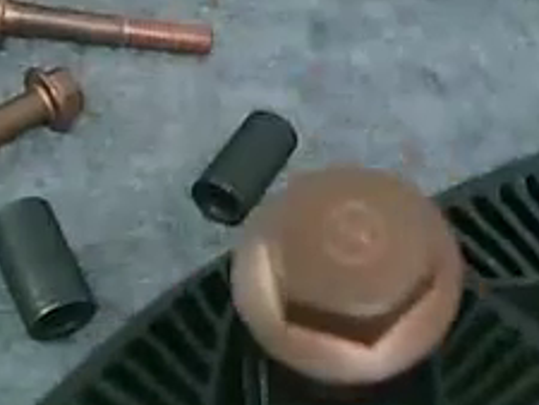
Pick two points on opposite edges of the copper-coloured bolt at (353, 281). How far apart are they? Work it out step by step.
Real span ≈ 2.1 cm
Opposite edges: (272, 200), (427, 354)
Span in pixels = √((427 − 272)² + (354 − 200)²) = 218 px
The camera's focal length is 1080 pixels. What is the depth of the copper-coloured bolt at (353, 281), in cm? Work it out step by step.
Depth = focal length × real span / span in pixels = 1080 × 2.1 / 218 = 10.4 cm
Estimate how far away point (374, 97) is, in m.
0.369
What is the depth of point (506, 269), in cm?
14.3
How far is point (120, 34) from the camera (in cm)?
34.5
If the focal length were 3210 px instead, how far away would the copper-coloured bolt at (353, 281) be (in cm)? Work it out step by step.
Depth = focal length × real span / span in pixels = 3210 × 2.1 / 218 = 30.9 cm
